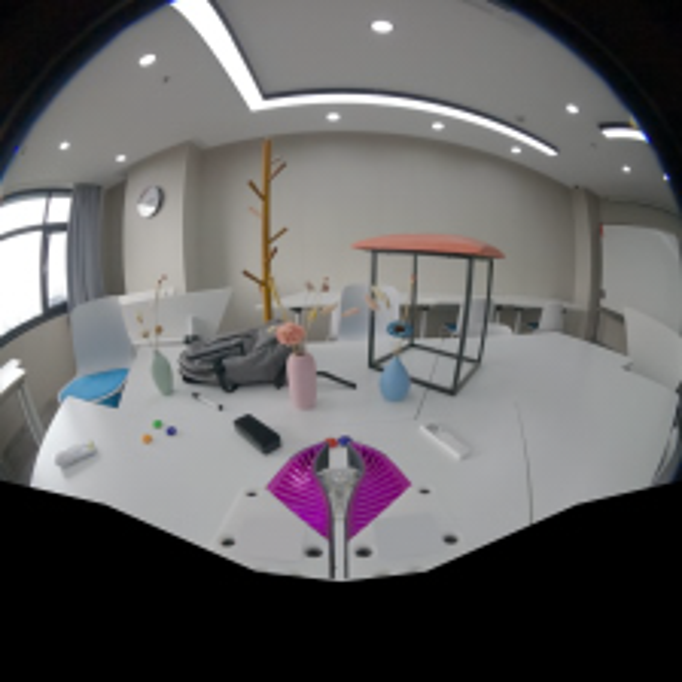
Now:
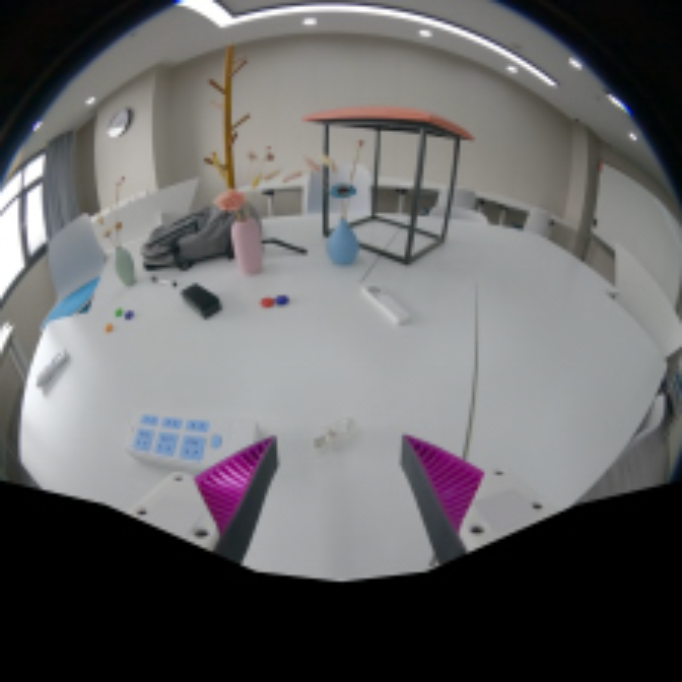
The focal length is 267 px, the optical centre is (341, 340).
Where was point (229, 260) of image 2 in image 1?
[278, 389]
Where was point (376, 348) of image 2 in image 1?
[443, 486]
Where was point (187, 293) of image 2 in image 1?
[240, 423]
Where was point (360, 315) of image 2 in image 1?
[423, 454]
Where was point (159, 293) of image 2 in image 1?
[203, 413]
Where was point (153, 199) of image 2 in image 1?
[185, 300]
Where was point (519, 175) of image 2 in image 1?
[531, 270]
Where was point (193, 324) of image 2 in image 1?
[249, 457]
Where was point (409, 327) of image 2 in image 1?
[469, 461]
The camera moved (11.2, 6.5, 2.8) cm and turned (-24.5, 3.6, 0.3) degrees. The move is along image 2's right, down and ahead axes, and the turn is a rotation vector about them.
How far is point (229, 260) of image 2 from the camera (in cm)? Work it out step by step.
Same point in image 1: (278, 389)
Lens distortion: too large to triangulate
Depth by eye: about 85.5 cm
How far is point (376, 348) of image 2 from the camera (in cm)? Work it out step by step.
Same point in image 1: (443, 486)
Lens distortion: too large to triangulate
Depth by eye: about 53.3 cm
